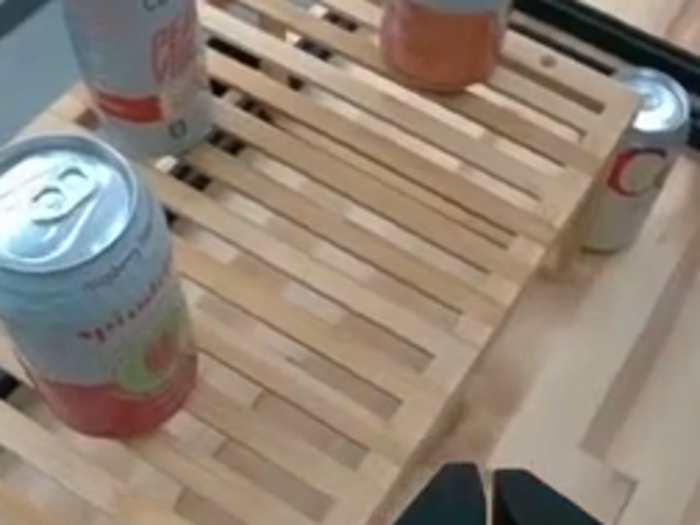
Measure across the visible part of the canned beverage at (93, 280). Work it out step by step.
Physical size ≈ 5.8 cm
Edge pixels: (6, 326), (171, 239)
Size in pixels = √((171 − 6)² + (326 − 239)²) = 187 px
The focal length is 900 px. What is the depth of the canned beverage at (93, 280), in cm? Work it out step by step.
Distance from the camera = focal length × physical size / size in pixels = 900 × 5.8 / 187 = 27.9 cm
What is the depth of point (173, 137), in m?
0.430
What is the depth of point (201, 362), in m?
0.388
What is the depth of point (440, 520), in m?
0.088
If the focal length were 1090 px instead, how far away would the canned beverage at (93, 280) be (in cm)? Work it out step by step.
Distance from the camera = focal length × physical size / size in pixels = 1090 × 5.8 / 187 = 33.8 cm
